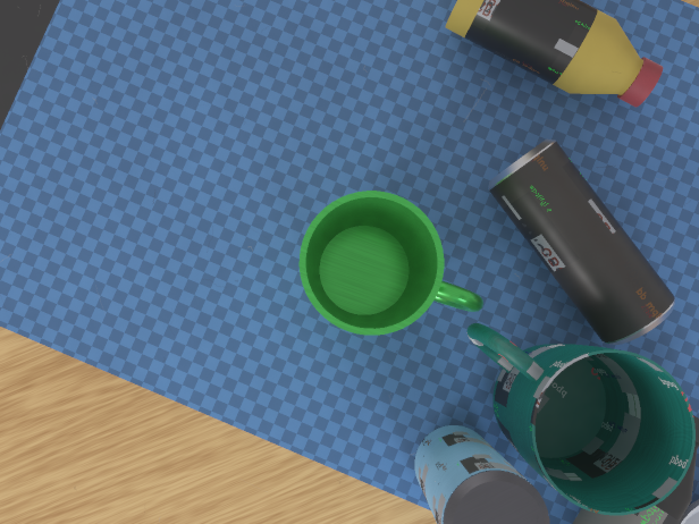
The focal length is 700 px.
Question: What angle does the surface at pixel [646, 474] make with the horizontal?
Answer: Roughly 89 deg

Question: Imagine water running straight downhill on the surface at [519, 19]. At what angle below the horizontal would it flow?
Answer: Roughly 27 deg

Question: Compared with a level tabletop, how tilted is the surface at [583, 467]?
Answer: Roughly 87 deg

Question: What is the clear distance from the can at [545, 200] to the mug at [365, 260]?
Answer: Roughly 5.7 centimeters

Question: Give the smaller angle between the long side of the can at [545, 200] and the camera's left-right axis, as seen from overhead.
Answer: Roughly 54 deg

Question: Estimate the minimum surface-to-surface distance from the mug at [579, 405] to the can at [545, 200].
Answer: Roughly 1.0 centimeters

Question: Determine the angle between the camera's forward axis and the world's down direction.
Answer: Roughly 3 deg

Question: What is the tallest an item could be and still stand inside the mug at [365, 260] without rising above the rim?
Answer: Roughly 10.0 centimeters

